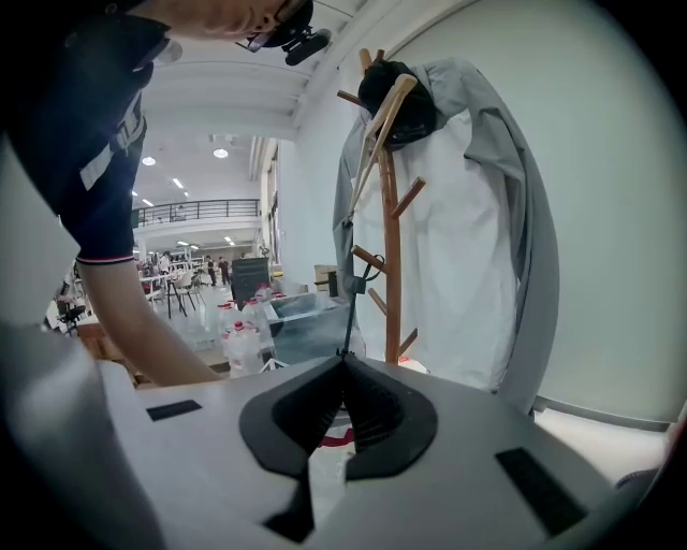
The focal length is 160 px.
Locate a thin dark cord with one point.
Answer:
[351, 317]

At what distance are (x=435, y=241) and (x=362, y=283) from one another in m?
0.152

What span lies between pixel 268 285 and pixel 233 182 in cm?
577.4

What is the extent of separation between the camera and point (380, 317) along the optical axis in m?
0.433

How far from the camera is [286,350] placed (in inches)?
26.79

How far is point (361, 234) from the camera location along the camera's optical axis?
470mm

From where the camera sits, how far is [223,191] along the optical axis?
4.799 m

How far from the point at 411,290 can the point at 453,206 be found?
194 millimetres

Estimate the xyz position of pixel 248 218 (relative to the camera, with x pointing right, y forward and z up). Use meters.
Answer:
(-3.695, 5.516, 2.217)

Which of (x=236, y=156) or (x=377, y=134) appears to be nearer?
(x=377, y=134)

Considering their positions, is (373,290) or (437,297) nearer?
(437,297)

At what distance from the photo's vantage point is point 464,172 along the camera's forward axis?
17.2 centimetres

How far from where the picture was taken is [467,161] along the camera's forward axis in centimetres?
15.5

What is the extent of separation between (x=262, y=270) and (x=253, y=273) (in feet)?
0.395

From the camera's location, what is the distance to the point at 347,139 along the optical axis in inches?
17.32

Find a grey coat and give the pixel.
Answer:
(505, 214)

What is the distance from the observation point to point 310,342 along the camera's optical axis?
0.744m

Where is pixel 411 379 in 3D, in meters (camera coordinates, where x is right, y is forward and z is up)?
(0.034, 0.071, -0.053)
